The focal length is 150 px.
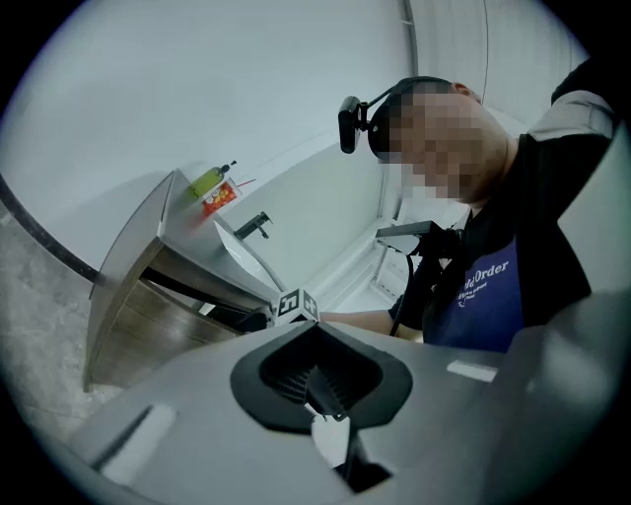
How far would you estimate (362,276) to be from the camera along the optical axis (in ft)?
12.209

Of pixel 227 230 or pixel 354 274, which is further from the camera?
pixel 354 274

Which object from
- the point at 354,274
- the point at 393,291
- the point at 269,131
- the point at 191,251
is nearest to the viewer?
the point at 191,251

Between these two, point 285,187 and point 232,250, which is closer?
point 232,250

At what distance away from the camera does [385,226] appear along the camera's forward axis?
7.467ft

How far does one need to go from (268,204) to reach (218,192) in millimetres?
479

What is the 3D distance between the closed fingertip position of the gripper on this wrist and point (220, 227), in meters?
0.591

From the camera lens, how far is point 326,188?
1197mm

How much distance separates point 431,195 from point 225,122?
7.475ft

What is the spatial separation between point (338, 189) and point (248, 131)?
37.38 inches

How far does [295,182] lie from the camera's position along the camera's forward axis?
96.7 cm

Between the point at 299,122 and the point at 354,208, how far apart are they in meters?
1.209

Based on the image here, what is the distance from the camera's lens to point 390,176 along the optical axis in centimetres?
165.8

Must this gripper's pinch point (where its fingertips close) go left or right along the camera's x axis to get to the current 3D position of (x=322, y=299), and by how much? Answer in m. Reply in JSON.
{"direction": "right", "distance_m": 0.171}

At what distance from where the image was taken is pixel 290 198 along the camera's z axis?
1022 mm

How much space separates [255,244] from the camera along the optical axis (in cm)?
106.6

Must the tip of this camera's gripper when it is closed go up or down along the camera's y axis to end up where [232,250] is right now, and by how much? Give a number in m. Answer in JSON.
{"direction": "up", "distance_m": 0.056}

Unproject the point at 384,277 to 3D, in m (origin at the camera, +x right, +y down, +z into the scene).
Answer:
(2.135, 0.820, 4.243)

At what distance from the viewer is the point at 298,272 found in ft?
5.622

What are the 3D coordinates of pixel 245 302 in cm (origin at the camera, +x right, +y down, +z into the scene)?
(-16.4, 12.6, 33.3)

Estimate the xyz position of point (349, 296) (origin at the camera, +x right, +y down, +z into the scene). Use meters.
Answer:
(0.907, 1.161, 3.631)

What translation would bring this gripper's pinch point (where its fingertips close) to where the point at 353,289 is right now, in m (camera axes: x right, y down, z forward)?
(0.987, 0.920, 3.488)

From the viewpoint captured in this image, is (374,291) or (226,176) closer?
(226,176)

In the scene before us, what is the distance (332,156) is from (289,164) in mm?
481

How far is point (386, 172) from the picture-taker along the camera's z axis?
1.622m

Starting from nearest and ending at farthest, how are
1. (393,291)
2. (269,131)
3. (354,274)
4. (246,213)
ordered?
(269,131) < (246,213) < (354,274) < (393,291)

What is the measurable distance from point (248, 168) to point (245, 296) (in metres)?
0.585
